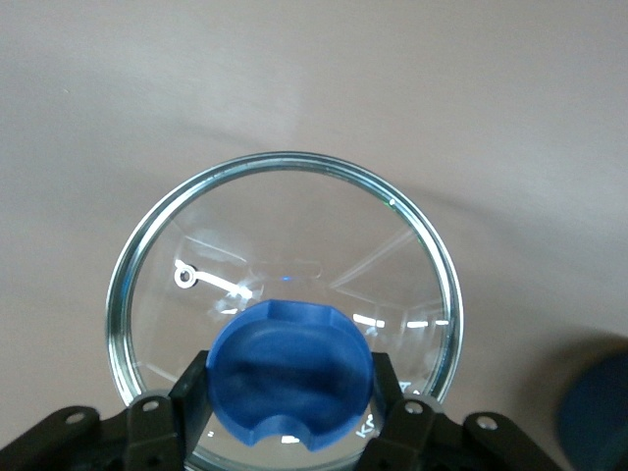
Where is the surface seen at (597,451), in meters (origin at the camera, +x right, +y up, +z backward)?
(0.232, -0.175, -0.313)

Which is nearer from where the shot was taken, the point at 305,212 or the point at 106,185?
the point at 305,212

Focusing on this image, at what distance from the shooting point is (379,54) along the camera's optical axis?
334 mm

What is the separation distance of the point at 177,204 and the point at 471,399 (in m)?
0.370

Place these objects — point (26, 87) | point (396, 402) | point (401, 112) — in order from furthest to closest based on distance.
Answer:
point (26, 87) → point (401, 112) → point (396, 402)

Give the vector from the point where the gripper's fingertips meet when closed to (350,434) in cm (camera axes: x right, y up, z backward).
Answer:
(2.9, -4.6, -4.7)

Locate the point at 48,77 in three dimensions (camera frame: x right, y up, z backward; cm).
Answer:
(-26.2, 15.9, -36.7)

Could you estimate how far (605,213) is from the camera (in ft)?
1.129

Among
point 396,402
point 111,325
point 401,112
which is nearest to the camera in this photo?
point 396,402

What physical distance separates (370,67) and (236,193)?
16.5 centimetres

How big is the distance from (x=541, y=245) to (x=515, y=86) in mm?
147

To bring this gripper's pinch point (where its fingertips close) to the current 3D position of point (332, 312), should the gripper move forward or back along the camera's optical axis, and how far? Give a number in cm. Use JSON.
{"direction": "back", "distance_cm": 3.0}

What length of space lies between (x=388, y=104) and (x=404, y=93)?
0.056 feet

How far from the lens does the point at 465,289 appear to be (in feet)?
1.227

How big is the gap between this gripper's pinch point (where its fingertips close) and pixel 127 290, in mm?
87

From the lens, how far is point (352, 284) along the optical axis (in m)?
0.358

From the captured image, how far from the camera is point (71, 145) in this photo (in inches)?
14.99

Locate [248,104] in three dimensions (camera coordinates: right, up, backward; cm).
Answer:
(-6.4, 12.7, -35.5)

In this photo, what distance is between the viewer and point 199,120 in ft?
1.189

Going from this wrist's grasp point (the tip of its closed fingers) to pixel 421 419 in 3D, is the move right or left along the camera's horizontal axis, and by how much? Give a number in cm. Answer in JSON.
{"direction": "right", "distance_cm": 4.0}

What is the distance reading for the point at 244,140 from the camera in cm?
36.3

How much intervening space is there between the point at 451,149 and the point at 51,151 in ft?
1.298

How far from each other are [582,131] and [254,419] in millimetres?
359

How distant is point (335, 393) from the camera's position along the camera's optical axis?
0.135 meters

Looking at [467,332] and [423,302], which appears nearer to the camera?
[423,302]

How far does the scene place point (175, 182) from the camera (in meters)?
0.379

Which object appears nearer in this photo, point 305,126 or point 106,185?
point 305,126
